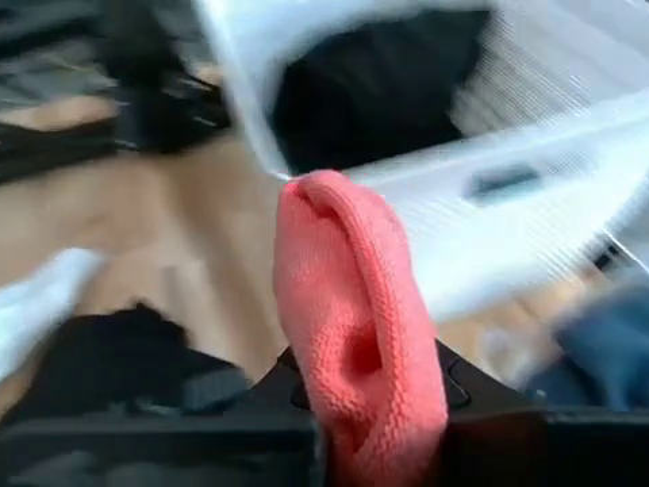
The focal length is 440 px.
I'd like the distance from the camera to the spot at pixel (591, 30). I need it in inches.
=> Around 13.6 in
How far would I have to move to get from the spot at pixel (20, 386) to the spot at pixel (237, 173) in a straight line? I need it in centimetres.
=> Around 31.7 cm
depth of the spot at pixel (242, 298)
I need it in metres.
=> Around 0.424 m
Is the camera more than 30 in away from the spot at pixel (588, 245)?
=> No
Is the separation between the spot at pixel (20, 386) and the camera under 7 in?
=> No
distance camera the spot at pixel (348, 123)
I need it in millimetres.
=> Around 373 mm
